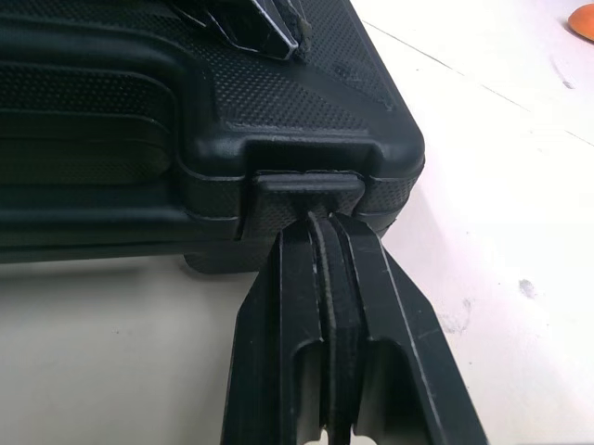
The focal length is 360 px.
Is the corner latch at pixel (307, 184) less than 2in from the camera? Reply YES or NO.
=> NO.
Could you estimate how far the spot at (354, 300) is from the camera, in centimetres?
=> I'd estimate 6.2cm.
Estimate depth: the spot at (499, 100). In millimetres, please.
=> Somewhere near 219mm.
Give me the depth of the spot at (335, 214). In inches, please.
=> Around 3.5in.
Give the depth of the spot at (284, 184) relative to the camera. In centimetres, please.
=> 8.4cm or so.
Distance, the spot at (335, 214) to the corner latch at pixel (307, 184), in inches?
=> The distance is about 0.4in.
